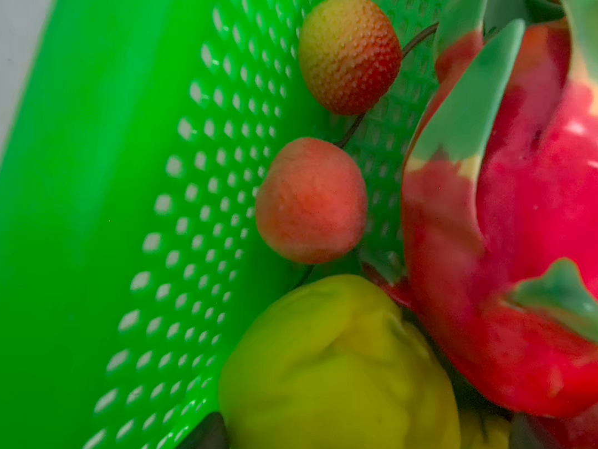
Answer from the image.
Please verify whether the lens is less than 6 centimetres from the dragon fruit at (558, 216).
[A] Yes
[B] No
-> [B]
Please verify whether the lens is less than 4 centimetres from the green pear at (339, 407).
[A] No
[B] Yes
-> [A]
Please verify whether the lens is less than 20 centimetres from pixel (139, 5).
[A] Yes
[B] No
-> [A]
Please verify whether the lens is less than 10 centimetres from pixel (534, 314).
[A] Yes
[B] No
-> [A]
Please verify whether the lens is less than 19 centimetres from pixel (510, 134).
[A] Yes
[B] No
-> [A]
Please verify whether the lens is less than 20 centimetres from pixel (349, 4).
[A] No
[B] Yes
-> [B]
